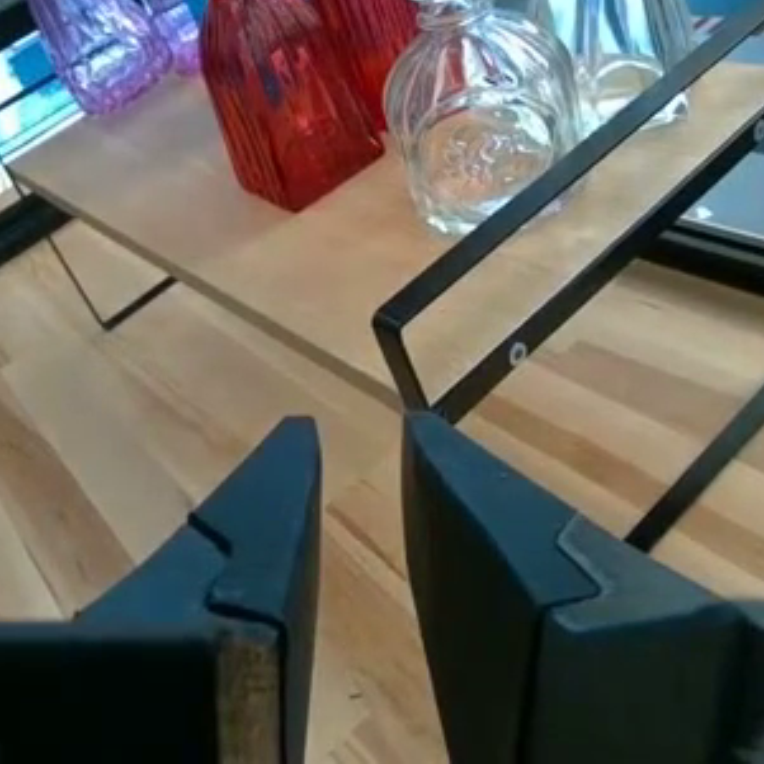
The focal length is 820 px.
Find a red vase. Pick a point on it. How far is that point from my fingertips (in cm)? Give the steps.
Where the fingertips would meet: pixel (359, 448), depth: about 10.9 cm
Red vase: pixel (300, 130), depth: about 33.8 cm
Forward = object depth - fingertip depth = 33.8 - 10.9 = 22.9 cm
Right of the fingertips: about -0.2 cm
Down from the fingertips: about -9.2 cm
Total distance = sqrt(forward^2 + right^2 + down^2) = sqrt(22.9^2 + (-0.2)^2 + (-9.2)^2) = 24.7 cm
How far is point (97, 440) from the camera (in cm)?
52.2
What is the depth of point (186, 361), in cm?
55.5
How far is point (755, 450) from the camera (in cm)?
35.4
